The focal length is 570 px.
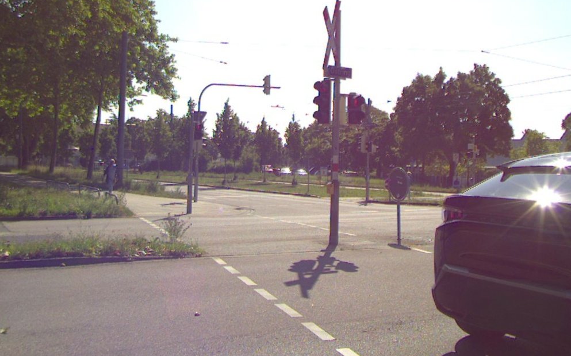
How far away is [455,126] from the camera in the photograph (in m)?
58.8

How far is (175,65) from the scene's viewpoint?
34580 millimetres

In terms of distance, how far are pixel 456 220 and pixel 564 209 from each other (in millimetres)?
674

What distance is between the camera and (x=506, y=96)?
6280 cm

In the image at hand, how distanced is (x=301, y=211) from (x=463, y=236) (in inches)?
575

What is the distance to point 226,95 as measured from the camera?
45.6 meters

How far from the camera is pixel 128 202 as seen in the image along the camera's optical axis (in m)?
19.2

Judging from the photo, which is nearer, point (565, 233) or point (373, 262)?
point (565, 233)

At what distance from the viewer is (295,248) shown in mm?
9449

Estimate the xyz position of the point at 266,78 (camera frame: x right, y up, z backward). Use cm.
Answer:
(-94, 461, -2718)

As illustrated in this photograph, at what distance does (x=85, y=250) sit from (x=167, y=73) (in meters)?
28.6

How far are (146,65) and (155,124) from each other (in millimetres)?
23471

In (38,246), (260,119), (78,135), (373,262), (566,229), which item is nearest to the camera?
(566,229)

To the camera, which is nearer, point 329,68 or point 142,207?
point 329,68

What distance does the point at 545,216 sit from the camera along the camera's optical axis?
3.49 m

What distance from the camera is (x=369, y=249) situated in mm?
9816

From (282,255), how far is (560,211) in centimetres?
562

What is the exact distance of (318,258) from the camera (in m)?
8.55

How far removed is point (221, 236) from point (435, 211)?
7.31 meters

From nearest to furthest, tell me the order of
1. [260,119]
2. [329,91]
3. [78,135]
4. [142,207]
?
[329,91] < [142,207] < [260,119] < [78,135]

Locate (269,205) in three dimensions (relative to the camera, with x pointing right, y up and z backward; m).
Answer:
(-0.63, -1.01, -21.59)

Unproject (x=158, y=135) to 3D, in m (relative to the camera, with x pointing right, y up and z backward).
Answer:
(-13.11, 4.25, -57.48)

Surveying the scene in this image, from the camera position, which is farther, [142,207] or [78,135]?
[78,135]
